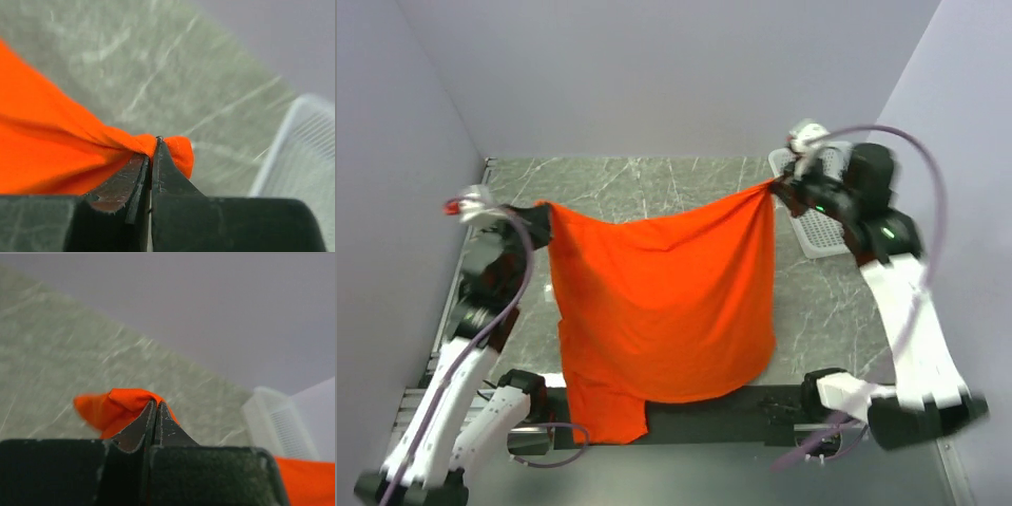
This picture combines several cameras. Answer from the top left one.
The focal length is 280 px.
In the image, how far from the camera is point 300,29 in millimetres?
524

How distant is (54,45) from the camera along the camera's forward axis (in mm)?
561

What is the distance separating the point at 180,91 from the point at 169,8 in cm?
21.8

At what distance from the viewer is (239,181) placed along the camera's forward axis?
0.536 metres

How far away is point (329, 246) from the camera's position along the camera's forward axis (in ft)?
1.703

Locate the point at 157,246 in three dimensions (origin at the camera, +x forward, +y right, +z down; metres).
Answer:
(0.032, -0.001, 0.013)

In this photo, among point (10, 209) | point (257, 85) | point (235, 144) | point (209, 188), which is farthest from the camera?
point (257, 85)

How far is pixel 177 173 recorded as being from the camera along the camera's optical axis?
0.099 m

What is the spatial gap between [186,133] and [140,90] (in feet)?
0.420

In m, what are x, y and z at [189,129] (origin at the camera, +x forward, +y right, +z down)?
(0.553, 0.045, 0.007)

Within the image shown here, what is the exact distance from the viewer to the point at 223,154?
1.797 ft

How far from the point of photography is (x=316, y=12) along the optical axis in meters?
0.483

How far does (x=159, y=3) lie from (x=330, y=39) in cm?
37.4

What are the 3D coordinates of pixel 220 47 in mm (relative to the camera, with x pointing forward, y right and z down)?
(634, 124, -181)

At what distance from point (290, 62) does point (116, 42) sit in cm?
37.6

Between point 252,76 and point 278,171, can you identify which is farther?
point 252,76

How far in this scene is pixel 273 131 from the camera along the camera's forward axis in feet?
1.917

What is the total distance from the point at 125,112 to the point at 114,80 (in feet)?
0.243

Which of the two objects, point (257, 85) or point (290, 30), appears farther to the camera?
point (257, 85)

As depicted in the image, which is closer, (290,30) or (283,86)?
(290,30)

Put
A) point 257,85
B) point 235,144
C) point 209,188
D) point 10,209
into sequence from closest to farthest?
1. point 10,209
2. point 209,188
3. point 235,144
4. point 257,85

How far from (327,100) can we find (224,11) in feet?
0.975

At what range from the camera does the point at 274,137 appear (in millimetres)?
580
